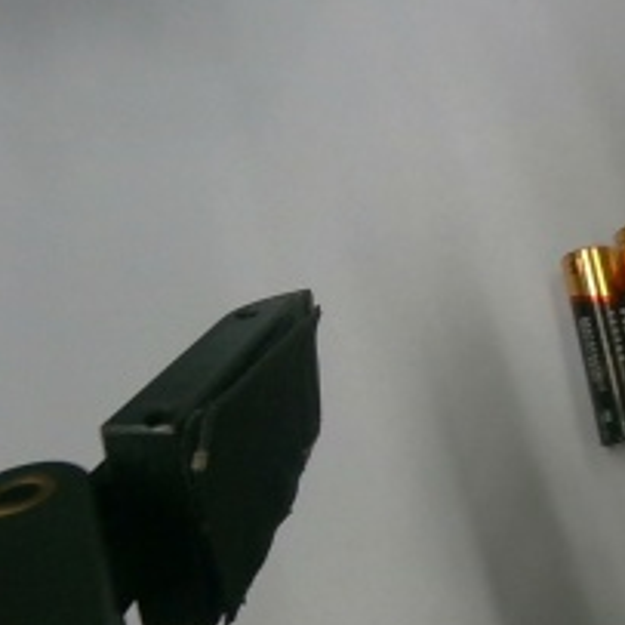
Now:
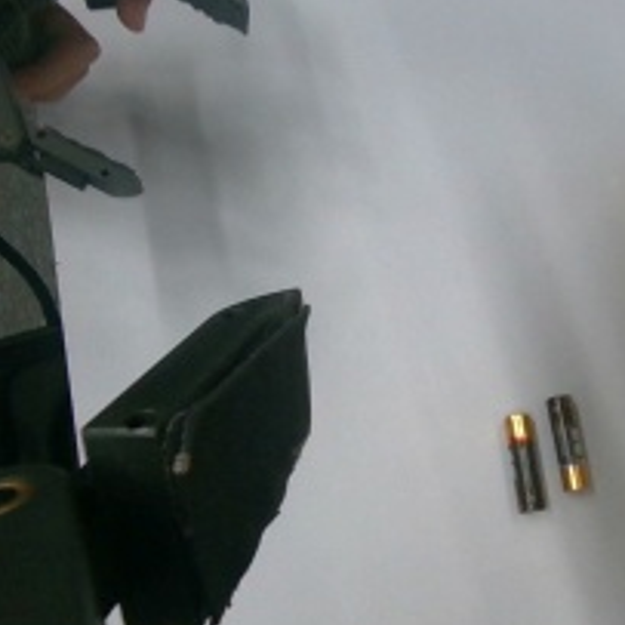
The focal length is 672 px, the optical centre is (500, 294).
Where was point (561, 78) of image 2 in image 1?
out of view
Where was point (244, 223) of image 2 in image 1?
out of view
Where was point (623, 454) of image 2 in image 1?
out of view
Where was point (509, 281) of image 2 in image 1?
[611, 4]
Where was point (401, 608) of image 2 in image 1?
[425, 606]
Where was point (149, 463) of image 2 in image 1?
on the gripper
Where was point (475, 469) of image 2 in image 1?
[565, 331]
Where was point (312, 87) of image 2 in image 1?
out of view
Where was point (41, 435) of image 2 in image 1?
out of view
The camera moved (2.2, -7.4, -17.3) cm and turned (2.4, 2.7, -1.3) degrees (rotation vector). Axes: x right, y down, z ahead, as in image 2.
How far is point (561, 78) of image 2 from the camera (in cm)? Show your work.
Same point in image 1: out of view, so can't triangulate
Depth by eye ≈ 44.0 cm
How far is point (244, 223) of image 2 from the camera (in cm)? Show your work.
Same point in image 1: out of view, so can't triangulate
Depth by eye ≈ 39.0 cm
